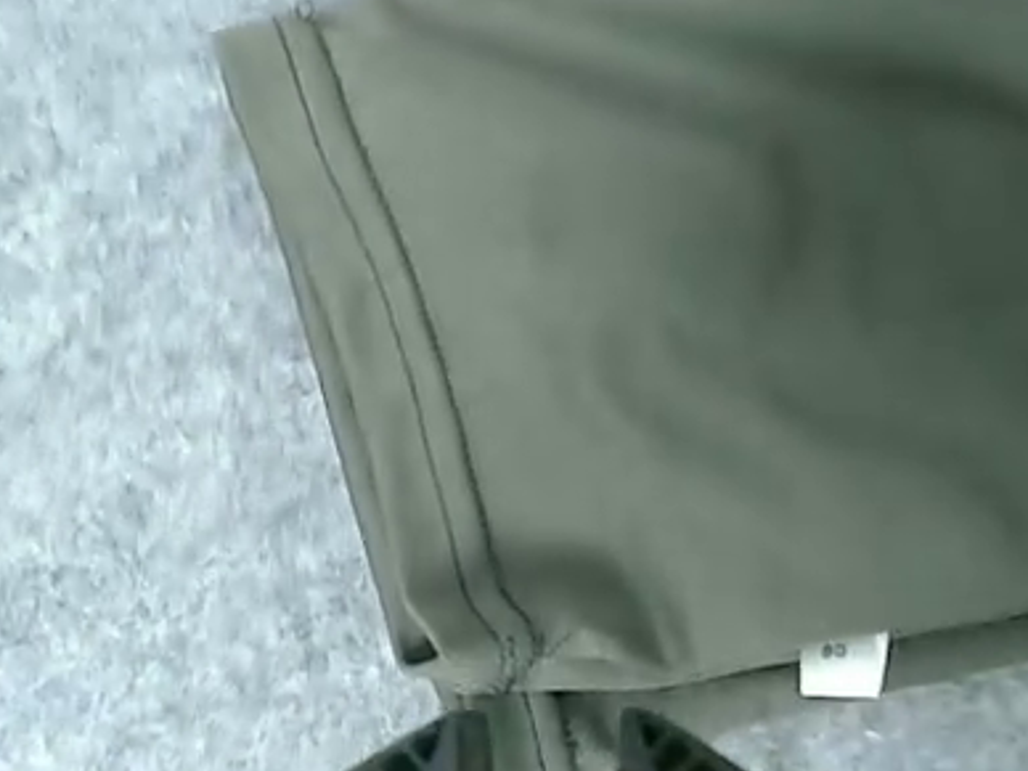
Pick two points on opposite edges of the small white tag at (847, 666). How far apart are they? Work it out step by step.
True span ≈ 1.7 cm
Endpoints: (798, 666), (886, 666)
Span in pixels = 886 - 798 = 88 px
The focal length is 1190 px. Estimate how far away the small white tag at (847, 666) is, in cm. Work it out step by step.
Depth = focal length · true span / span in pixels = 1190 · 1.7 / 88 = 23.0 cm
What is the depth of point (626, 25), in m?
0.23
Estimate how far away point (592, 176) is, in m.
0.23
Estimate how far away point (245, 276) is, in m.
0.24
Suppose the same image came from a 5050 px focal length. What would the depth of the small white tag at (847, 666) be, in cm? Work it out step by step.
Depth = focal length · true span / span in pixels = 5050 · 1.7 / 88 = 97.6 cm
